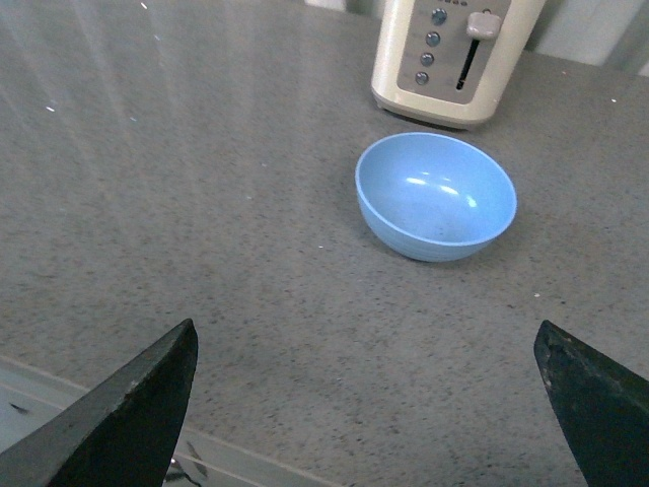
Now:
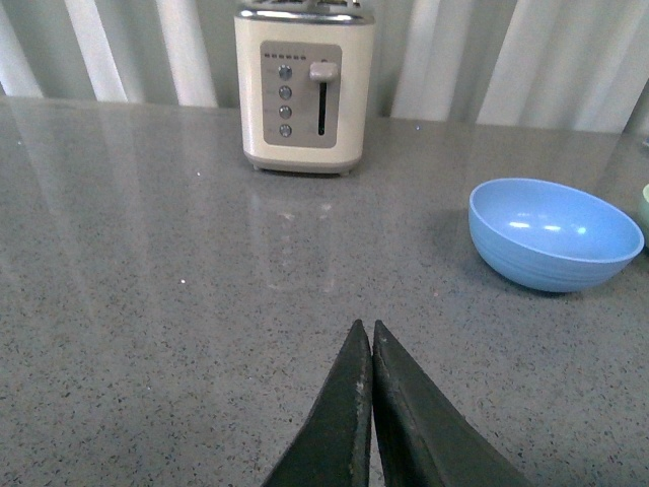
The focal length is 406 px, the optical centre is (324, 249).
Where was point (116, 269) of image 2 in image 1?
[245, 206]
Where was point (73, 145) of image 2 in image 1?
[204, 46]
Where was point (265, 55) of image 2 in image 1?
out of view
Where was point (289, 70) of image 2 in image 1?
[444, 15]
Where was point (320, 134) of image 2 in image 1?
[458, 88]
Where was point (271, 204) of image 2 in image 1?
hidden
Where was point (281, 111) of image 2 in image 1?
[423, 57]
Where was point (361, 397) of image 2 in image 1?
on the gripper
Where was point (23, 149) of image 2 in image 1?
[160, 46]
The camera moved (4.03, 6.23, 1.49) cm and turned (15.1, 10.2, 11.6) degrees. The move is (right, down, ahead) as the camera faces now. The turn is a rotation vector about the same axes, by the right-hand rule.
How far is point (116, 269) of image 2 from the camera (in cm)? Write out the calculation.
Match in image 1: (245, 206)
Lens distortion: small
Without the rotation = (245, 206) rotated by (-15.1, -10.2, -11.6) degrees = (169, 340)
Disparity in y = 340 - 269 = 71 px
Pixels from centre = 340 - 249 = 91 px
Depth = (focal length × move down - pixels from centre × move ahead) / disparity = (406 × 6.23 - 91 × 1.49) / 71 = (2529.38 - 135.59) / 71 = 2393.79 / 71 = 33.7 cm
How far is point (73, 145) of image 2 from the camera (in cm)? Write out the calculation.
Match in image 1: (204, 46)
Lens distortion: small
Without the rotation = (204, 46) rotated by (-15.1, -10.2, -11.6) degrees = (106, 190)
Disparity in y = 190 - 145 = 45 px
Pixels from centre = 190 - 249 = -59 px
Depth = (focal length × move down - pixels from centre × move ahead) / disparity = (406 × 6.23 - (-59) × 1.49) / 45 = (2529.38 - (-87.91)) / 45 = 2617.29 / 45 = 58.2 cm
